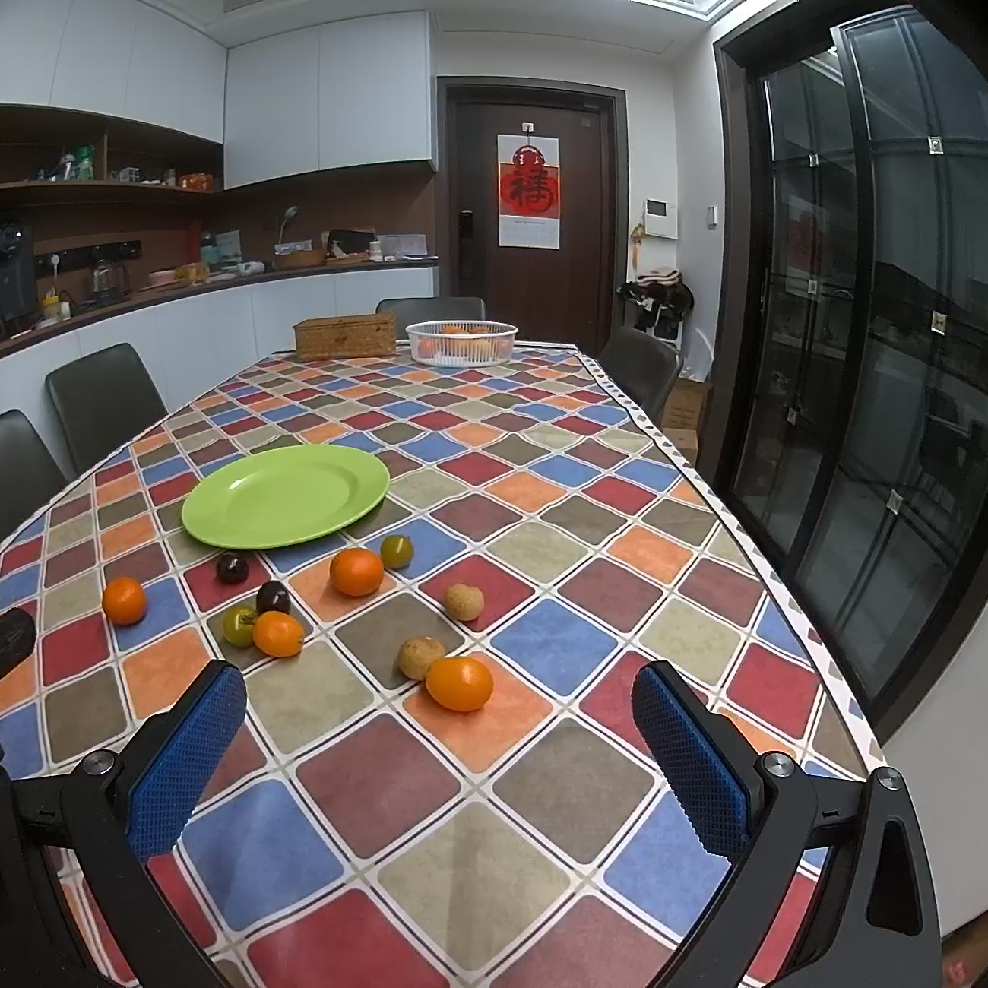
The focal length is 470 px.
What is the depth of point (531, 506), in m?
0.462
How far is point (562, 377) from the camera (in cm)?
91.6
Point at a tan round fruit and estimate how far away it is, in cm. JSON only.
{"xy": [417, 653], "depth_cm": 27.1}
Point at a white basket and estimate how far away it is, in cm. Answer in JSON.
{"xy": [485, 344], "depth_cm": 98.4}
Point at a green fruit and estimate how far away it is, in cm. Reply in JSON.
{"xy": [396, 546], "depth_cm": 37.0}
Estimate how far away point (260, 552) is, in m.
0.400
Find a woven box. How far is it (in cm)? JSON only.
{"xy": [328, 337], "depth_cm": 108.8}
